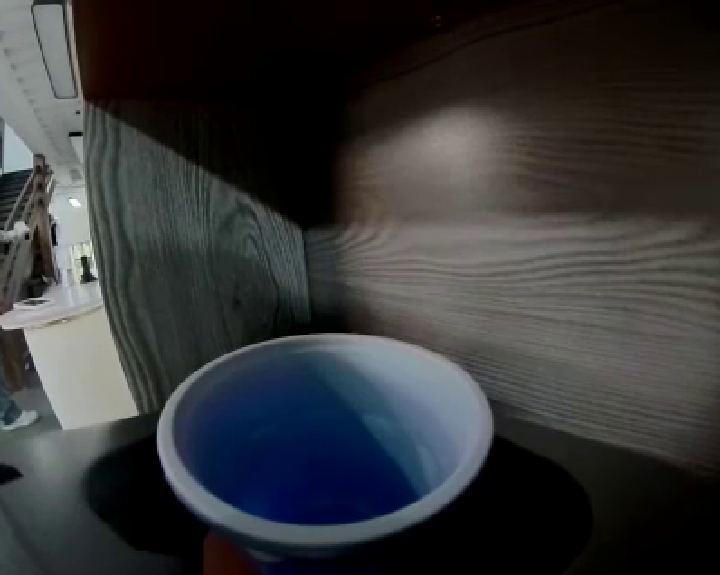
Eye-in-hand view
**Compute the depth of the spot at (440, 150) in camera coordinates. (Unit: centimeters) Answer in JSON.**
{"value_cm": 11.2}

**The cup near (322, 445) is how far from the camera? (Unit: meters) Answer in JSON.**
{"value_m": 0.109}

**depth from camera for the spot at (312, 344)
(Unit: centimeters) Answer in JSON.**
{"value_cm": 10.3}

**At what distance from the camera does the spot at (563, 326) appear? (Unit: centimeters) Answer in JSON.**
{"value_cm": 9.1}

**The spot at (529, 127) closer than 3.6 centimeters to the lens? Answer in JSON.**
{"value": false}

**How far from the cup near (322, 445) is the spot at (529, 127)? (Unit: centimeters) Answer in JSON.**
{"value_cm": 15.1}

